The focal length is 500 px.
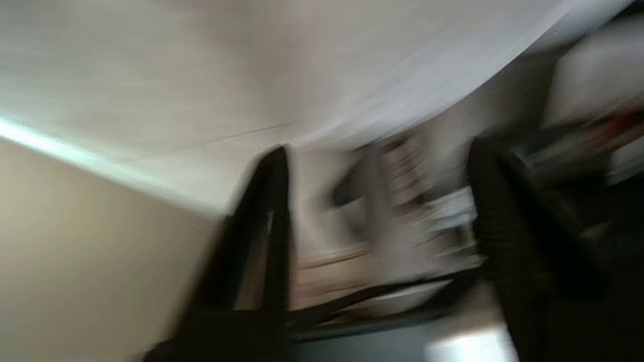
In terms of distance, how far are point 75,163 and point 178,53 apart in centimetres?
32.3

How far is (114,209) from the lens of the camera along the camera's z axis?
0.913m

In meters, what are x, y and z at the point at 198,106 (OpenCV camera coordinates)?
(-0.188, -0.114, 0.762)

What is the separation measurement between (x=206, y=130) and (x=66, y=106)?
0.204m

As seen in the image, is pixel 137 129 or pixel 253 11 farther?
pixel 137 129

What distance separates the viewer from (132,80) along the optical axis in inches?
27.76

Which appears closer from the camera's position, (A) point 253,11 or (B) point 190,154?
(A) point 253,11

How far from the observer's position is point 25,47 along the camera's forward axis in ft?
2.101

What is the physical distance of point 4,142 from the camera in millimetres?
789

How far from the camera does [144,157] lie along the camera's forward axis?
85.6 cm

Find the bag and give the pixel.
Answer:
(307,15)

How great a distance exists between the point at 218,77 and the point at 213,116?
8.8 centimetres

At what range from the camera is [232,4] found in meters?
0.614

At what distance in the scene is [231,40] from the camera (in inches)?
26.05

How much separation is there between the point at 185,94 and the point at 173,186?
256mm

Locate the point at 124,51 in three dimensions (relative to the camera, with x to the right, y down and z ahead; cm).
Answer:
(-25.9, -17.1, 65.8)

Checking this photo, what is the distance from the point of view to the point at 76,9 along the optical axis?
597 millimetres
